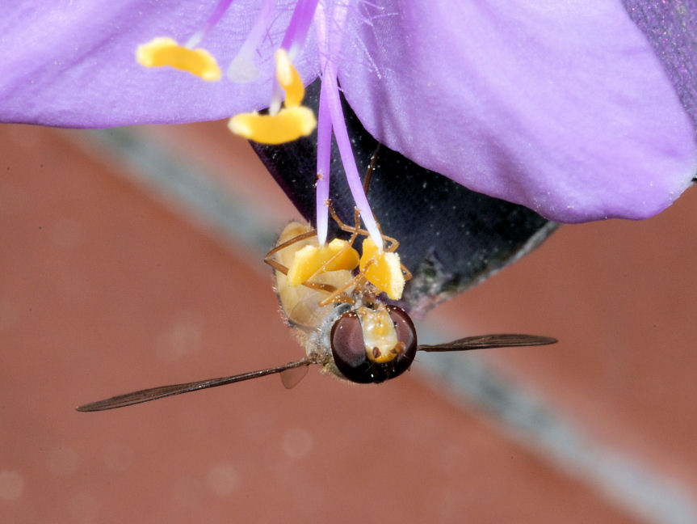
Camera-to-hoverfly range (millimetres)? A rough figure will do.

About 49 mm.

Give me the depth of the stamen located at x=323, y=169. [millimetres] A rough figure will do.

About 44 mm.

